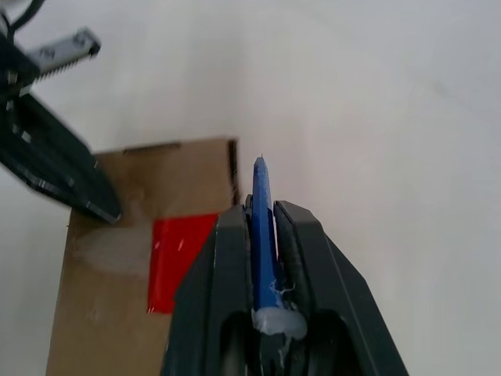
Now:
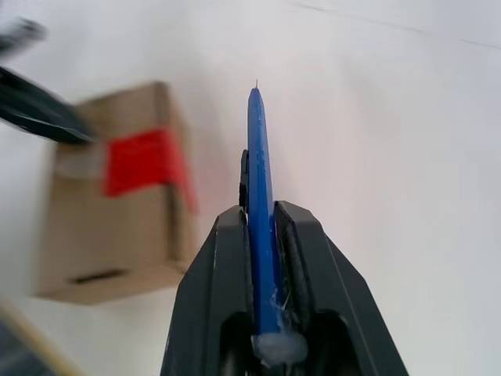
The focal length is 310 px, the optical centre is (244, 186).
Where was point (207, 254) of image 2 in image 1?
on the gripper
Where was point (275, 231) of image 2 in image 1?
on the gripper
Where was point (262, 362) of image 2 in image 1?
on the gripper
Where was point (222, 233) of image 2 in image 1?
on the gripper
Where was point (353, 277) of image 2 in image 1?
on the gripper
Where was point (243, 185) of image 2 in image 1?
on the gripper
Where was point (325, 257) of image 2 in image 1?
on the gripper
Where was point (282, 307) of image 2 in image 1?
on the gripper
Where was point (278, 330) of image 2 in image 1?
on the gripper
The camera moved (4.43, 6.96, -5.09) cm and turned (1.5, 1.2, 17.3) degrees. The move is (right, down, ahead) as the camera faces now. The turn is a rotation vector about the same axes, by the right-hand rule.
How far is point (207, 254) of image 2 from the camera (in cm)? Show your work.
In image 1: it moves with the camera, so can't triangulate
Depth ≈ 6.8 cm
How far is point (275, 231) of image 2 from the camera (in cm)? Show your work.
In image 1: it moves with the camera, so can't triangulate
Depth ≈ 8.1 cm
